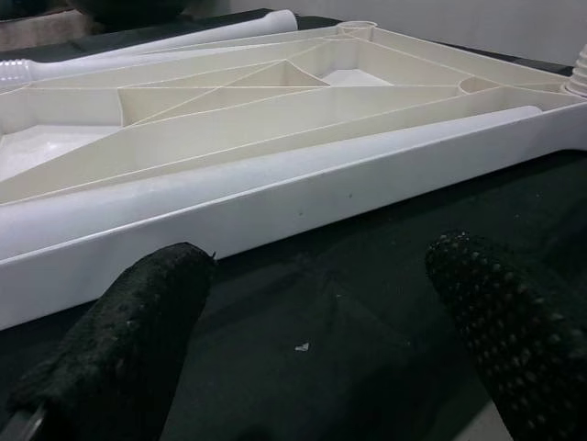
The point at <33, 217> sits 6.2 inches from the camera.
The vector from the point at <564, 149> to the point at <33, 217> has a length of 12.9 inches.
Weighing the point at <154, 154> against the point at <50, 242> for camera distance, the nearer is the point at <50, 242>.
The point at <25, 340> appears at a camera distance of 6.4 inches.
The point at <552, 195> has a depth from the camera of 9.7 inches.
